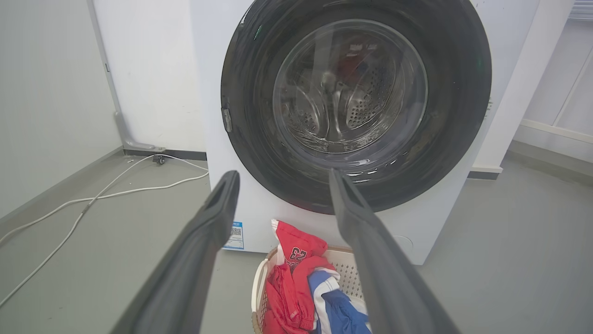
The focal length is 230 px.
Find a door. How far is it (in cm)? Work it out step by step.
Position in the image: (250, 116)
Edges: (221, 107), (486, 107)
Size in pixels = 486 - 221 = 265 px
True size ~ 48.8 cm
Depth = focal length * true size / size in pixels = 230 * 48.8 / 265 = 42.4 cm
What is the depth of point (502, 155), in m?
1.124
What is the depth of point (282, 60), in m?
0.427
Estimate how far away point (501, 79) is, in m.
0.413
